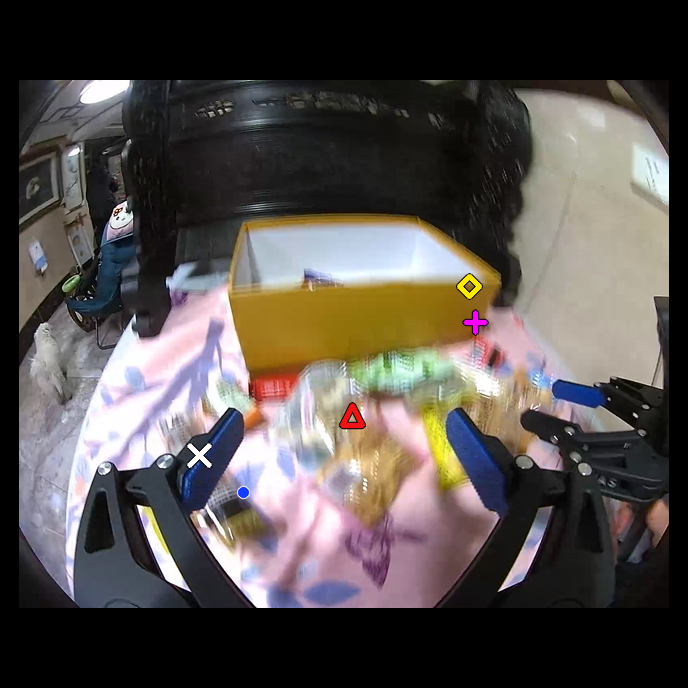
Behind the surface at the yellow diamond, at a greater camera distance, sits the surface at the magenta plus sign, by 5.4 centimeters.
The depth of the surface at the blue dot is 17.8 centimeters.
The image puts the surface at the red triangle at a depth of 21.5 centimeters.
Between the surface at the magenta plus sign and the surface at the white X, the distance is 34.8 centimeters.
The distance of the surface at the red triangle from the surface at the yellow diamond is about 19.6 centimeters.
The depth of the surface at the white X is 7.1 centimeters.
